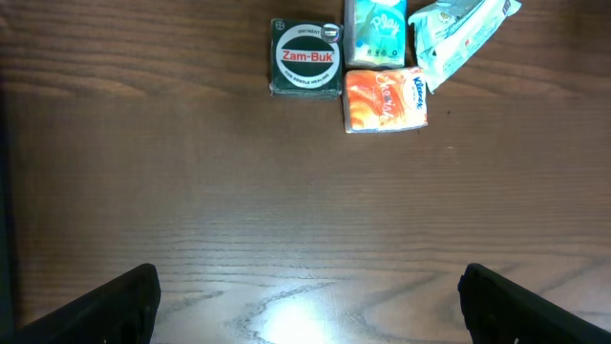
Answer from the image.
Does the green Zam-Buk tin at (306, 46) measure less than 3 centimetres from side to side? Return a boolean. false
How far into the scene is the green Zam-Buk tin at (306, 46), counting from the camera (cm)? Approximately 26.9 centimetres.
